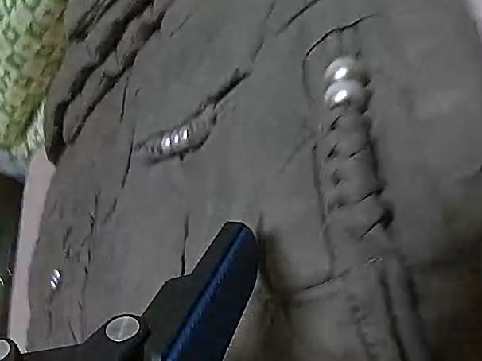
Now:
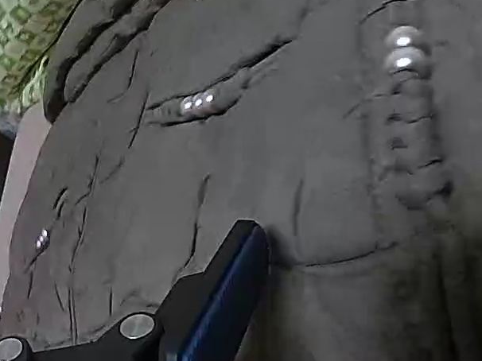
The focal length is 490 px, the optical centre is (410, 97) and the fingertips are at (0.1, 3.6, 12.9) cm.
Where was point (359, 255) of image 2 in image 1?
[317, 283]
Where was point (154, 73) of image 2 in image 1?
[139, 111]
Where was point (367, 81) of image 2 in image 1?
[313, 114]
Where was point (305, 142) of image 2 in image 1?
[266, 175]
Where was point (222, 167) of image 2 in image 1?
[199, 202]
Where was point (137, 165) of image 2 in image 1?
[130, 203]
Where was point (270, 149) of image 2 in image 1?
[237, 183]
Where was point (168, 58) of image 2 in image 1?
[150, 95]
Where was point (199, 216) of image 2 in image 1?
[184, 249]
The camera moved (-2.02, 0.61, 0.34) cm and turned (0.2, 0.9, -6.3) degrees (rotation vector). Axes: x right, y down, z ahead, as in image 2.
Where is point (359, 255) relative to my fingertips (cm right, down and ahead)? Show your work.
Match in image 1: (317, 283)
Lens distortion: too large to triangulate
Depth by eye ~ 10.9 cm
Right of the camera ~ -1.2 cm
Down from the camera ~ 3.7 cm
From the fingertips = (right, down, depth) - fingertips = (-1.2, 3.7, 10.9) - (0.1, 3.6, 12.9) = (-1.3, 0.1, -2.0) cm
Would the fingertips close on that exact spot? yes
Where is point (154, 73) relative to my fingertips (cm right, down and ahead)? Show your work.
Match in image 1: (139, 111)
Lens distortion: too large to triangulate
Depth by eye ~ 27.8 cm
Right of the camera ~ -16.1 cm
Down from the camera ~ -1.5 cm
From the fingertips = (right, down, depth) - fingertips = (-16.1, -1.5, 27.8) - (0.1, 3.6, 12.9) = (-16.2, -5.1, 14.9) cm
Would the fingertips close on that exact spot? no
